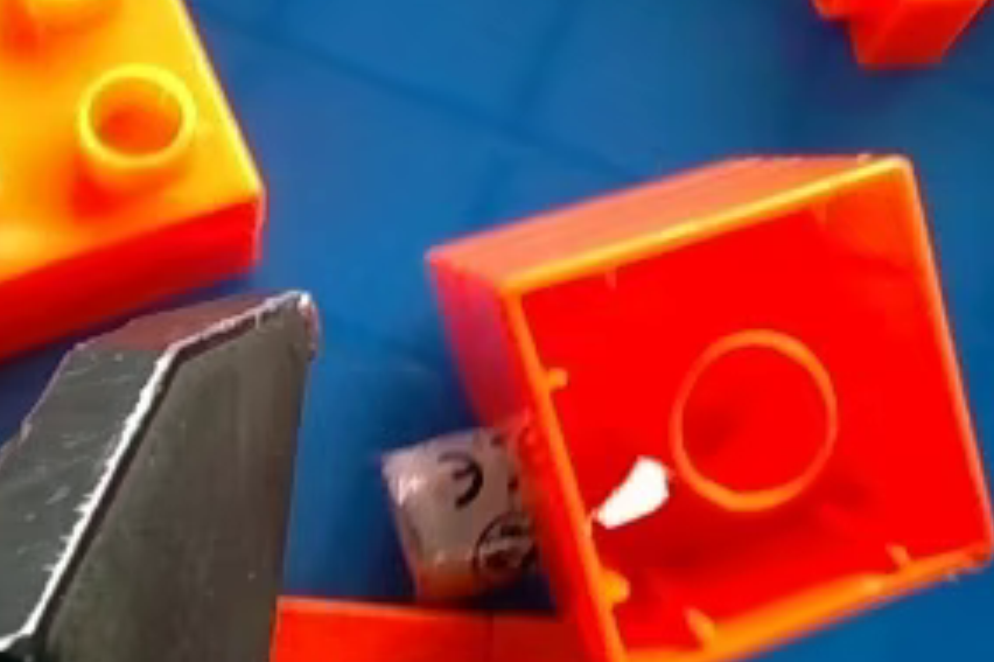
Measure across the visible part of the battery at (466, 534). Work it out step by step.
Physical size ≈ 1.5 cm
Edge pixels: (441, 435), (483, 598)
Size in the image = √((483 − 441)² + (598 − 435)²) = 168 px
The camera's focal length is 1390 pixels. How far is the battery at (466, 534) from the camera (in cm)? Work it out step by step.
Distance from the camera = focal length × physical size ÷ size in the image = 1390 × 1.5 ÷ 168 = 12.4 cm
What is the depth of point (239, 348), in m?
0.09
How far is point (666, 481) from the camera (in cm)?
11.3
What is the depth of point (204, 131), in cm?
11.5
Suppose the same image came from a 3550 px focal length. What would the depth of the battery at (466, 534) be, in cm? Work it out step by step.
Distance from the camera = focal length × physical size ÷ size in the image = 3550 × 1.5 ÷ 168 = 31.7 cm
